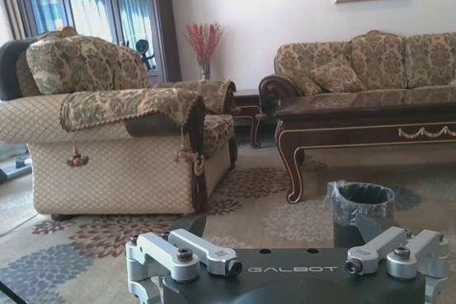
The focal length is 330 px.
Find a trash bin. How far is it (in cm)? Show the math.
Pixel: (361, 205)
Edges: (333, 214), (394, 212)
Span in the image = sqrt((394 - 333)^2 + (214 - 212)^2) = 61 px
Actual span: about 20.5 cm
Depth = focal length * actual span / span in the image = 330 * 20.5 / 61 = 110.9 cm
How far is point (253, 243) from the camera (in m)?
1.402
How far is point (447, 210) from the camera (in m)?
1.564
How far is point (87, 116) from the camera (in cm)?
141.0
